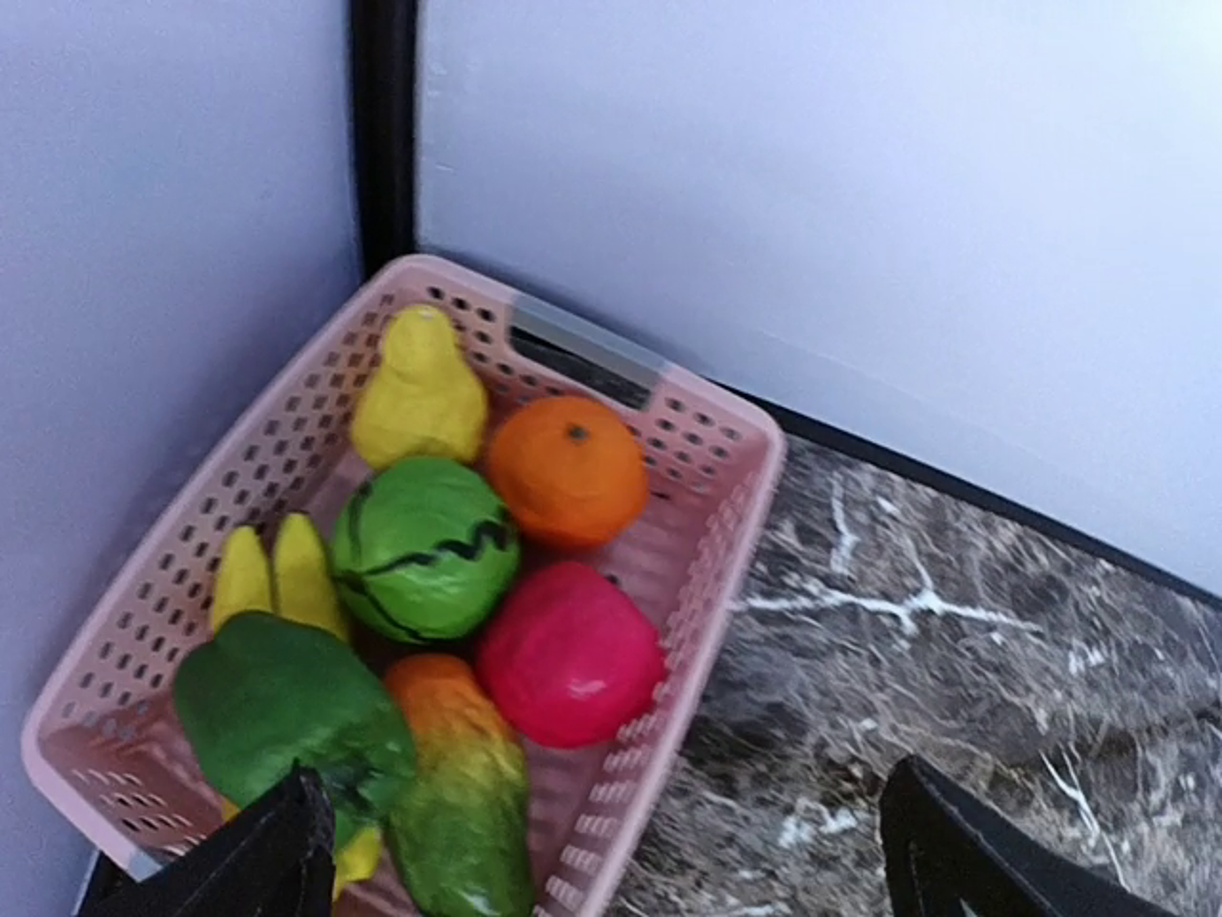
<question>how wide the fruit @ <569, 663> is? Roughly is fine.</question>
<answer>0.07 meters</answer>
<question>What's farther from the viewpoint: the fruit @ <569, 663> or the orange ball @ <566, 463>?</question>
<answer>The orange ball</answer>
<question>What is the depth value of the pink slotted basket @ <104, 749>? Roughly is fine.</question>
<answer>0.21 meters</answer>
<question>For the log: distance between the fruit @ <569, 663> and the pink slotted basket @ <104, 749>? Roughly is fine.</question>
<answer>0.21 meters</answer>
